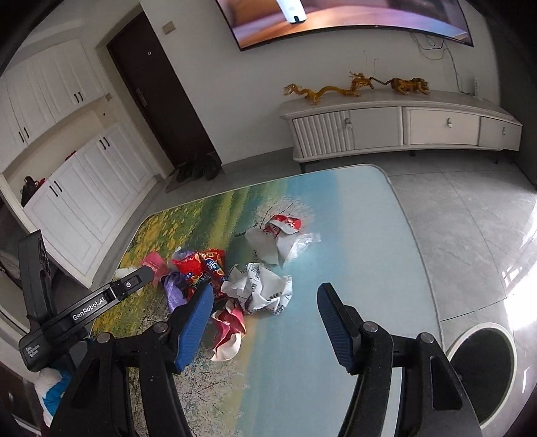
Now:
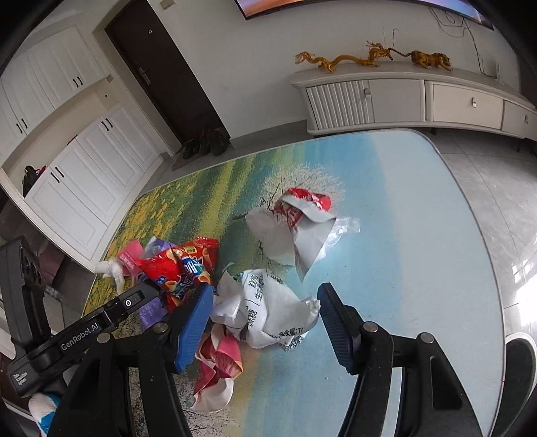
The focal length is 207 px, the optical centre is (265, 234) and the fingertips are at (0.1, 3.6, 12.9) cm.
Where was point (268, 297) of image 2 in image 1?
[262, 277]
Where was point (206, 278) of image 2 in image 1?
[221, 272]
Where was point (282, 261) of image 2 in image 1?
[270, 260]
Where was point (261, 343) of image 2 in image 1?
[259, 304]
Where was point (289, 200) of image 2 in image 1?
[273, 222]
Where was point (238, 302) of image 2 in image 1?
[245, 281]
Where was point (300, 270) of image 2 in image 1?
[281, 261]
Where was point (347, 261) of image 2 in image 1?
[314, 261]
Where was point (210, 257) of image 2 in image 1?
[221, 261]
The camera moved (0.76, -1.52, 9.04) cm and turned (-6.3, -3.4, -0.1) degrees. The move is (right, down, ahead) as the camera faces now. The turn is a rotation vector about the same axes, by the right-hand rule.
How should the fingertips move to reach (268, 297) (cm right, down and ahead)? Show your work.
In image 1: (262, 277)
Lens distortion: small
Without the rotation = (262, 277) rotated by (6.3, 3.4, 0.1) degrees = (274, 254)
Shift in y = 254 - 297 = -43 px
Pixels from centre = 254 - 234 = 20 px
Depth = (focal length × move down - pixels from centre × move ahead) / shift = (207 × (-1.52) - 20 × 9.04) / (-43) = (-314.64 - 180.8) / (-43) = -495.44 / (-43) = 11.5 cm
Right of the camera = (x - centre x) × depth / focal length = (268 - 265) × 11.5 / 207 = 0.2 cm
Down from the camera = (y - centre y) × depth / focal length = (297 - 234) × 11.5 / 207 = 3.5 cm
Offset = (right, down, depth) - fingertips = (0.2, 3.5, 11.5) - (0.1, 3.6, 12.9) = (0.1, -0.1, -1.4) cm
Between the fingers? yes
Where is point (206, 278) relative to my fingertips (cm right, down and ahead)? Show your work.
In image 1: (221, 272)
Lens distortion: small
Without the rotation = (221, 272) rotated by (6.3, 3.4, 0.1) degrees = (234, 248)
Shift in y = 248 - 278 = -30 px
Pixels from centre = 248 - 234 = 14 px
Depth = (focal length × move down - pixels from centre × move ahead) / shift = (207 × (-1.52) - 14 × 9.04) / (-30) = (-314.64 - 126.56) / (-30) = -441.2 / (-30) = 14.7 cm
Right of the camera ≈ -4.4 cm
Down from the camera ≈ 3.3 cm
Offset = (right, down, depth) - fingertips = (-4.4, 3.3, 14.7) - (0.1, 3.6, 12.9) = (-4.5, -0.3, 1.8) cm
Between the fingers? no
